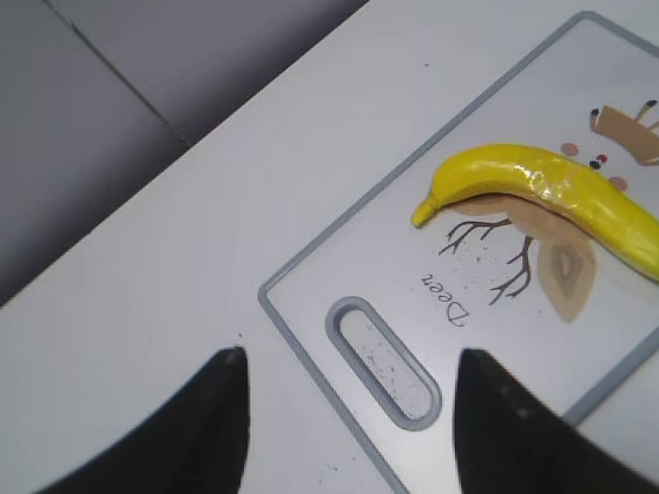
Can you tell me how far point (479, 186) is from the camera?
0.413m

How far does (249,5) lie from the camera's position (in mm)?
510

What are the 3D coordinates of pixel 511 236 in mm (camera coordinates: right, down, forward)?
(132, -8, 418)

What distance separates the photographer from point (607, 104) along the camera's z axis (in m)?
0.424

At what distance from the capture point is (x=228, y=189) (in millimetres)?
541

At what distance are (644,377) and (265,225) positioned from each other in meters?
0.309

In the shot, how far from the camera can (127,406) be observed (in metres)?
0.502

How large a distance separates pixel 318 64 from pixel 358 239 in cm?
19.2

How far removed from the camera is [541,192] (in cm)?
39.0

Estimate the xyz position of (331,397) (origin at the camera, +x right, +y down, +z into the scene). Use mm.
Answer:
(2, 112, 431)

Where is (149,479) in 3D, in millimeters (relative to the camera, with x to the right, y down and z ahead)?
(-22, 29, 74)

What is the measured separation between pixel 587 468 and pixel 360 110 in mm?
462

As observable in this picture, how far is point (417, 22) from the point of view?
1.715 ft

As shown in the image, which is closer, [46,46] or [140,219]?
[46,46]

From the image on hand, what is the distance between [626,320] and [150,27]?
41.6 centimetres

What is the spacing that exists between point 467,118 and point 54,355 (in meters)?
0.431

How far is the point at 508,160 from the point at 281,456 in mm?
271

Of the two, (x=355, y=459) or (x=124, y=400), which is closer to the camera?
(x=355, y=459)

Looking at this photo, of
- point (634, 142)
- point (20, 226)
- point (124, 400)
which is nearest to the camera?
point (634, 142)

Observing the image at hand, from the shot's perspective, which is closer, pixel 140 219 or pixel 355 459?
pixel 355 459

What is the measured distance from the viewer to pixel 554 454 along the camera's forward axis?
7.9 cm

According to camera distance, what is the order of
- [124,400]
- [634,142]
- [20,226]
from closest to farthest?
1. [634,142]
2. [124,400]
3. [20,226]

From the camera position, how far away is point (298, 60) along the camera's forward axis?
0.561m
